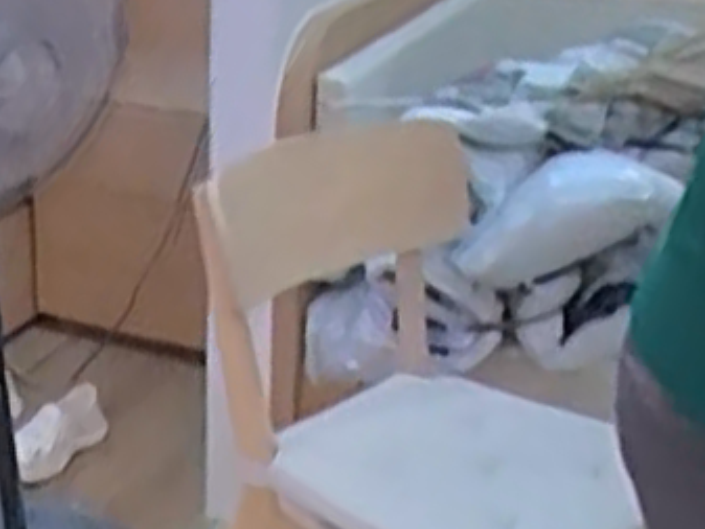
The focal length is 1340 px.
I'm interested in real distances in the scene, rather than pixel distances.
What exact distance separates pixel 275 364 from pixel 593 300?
17.64 inches

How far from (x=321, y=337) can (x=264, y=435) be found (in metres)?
0.439

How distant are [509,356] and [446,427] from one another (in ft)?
0.857

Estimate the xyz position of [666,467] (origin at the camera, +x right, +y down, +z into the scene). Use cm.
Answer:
(19.2, 12.6, 86.3)

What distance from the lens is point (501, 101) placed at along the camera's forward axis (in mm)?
1904

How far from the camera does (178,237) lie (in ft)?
7.864

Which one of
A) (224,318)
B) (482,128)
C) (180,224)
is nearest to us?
(224,318)

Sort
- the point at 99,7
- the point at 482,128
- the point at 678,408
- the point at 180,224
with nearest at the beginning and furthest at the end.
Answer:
the point at 678,408, the point at 99,7, the point at 482,128, the point at 180,224

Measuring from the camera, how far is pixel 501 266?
181.8 centimetres

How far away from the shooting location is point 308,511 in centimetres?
143.6

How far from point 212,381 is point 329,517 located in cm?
89.1

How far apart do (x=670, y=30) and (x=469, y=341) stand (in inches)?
28.05

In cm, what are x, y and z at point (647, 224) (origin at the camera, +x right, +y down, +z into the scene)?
(36.6, -5.0, 174.9)

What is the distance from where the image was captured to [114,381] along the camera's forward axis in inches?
97.13

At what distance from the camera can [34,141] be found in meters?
1.826

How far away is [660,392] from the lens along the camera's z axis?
0.856 m

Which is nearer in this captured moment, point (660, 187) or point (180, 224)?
point (660, 187)

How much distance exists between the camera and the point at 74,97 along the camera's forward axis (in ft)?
5.725

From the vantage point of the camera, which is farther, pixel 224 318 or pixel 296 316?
pixel 296 316

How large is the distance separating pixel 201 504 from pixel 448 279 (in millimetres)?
691

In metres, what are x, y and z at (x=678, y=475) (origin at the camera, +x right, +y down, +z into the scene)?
(0.198, 0.130, 0.858)

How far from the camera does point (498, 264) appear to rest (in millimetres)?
1815

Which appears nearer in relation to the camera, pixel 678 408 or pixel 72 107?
pixel 678 408
